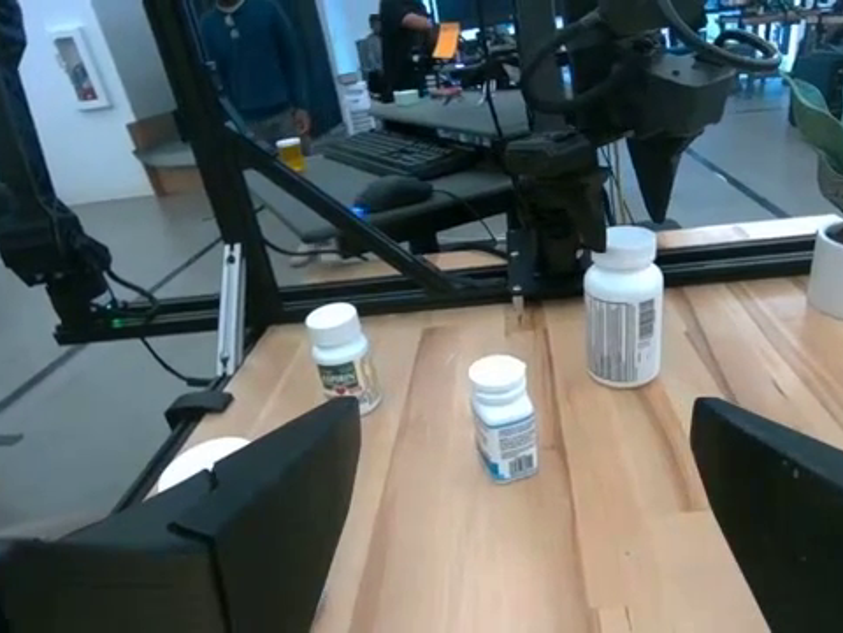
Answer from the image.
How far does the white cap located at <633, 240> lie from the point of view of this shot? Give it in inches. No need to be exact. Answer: 18 in
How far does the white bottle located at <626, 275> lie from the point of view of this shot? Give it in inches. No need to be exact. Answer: 18 in
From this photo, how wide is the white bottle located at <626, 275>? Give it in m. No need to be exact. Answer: 0.06 m
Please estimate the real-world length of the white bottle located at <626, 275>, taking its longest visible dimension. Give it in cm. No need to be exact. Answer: 14 cm
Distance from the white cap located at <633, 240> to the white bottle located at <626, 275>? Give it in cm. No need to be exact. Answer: 3 cm
